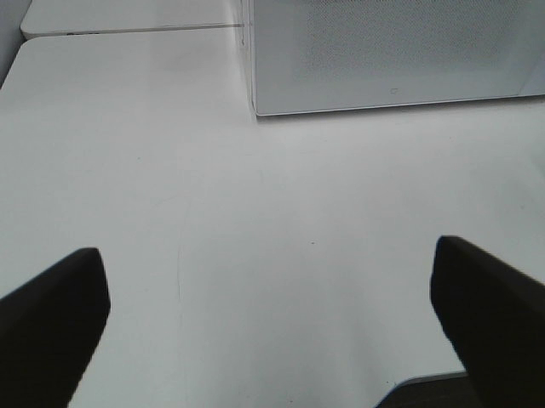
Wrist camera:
Next: depth of the point at (x=497, y=85) minus depth of the point at (x=484, y=392). Report lengths in cm.
=> roughly 45.9 cm
Where along the depth axis is the point at (x=37, y=196), counting from the camera, in cm?
=> roughly 47.5 cm
Is the point at (x=305, y=371) set back farther from the camera than the point at (x=357, y=17)?
=> no
What's the distance to the point at (x=178, y=94) from the camera position, in cm?
=> roughly 59.6 cm
Report the depth value at the point at (x=71, y=302). Report lengths in cm.
=> roughly 10.1 cm
What's the straight distance from the point at (x=497, y=85) over to the point at (x=305, y=371), in cm?
=> roughly 44.6 cm
